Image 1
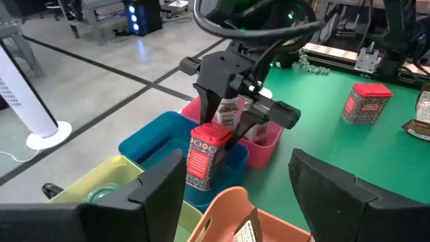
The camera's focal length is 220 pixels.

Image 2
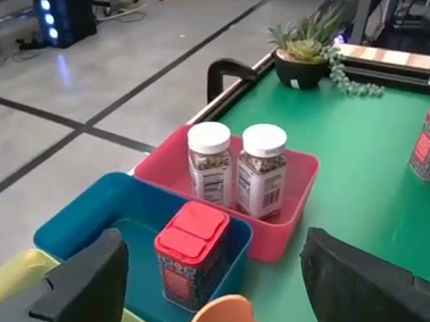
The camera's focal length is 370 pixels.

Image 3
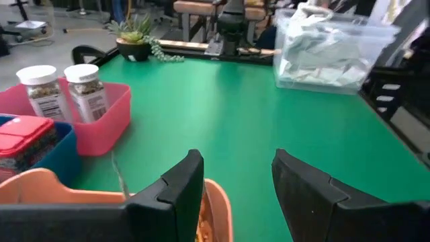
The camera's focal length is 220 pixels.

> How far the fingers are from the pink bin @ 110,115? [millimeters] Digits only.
291
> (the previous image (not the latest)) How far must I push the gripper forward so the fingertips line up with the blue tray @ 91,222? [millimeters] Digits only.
278
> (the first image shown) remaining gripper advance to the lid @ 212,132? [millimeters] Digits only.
190
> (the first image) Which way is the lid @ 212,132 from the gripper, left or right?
left
